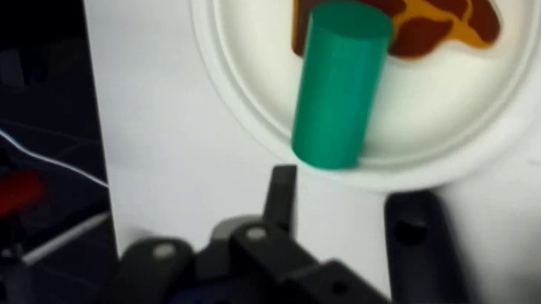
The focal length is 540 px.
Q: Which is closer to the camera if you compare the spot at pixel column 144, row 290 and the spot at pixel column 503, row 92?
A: spot at pixel column 144, row 290
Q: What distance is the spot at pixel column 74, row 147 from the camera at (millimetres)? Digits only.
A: 1369
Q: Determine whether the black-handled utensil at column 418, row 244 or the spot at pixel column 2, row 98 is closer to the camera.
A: black-handled utensil at column 418, row 244
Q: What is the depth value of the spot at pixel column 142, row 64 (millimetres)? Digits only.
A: 275
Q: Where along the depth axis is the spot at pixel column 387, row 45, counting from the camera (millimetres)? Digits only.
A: 200
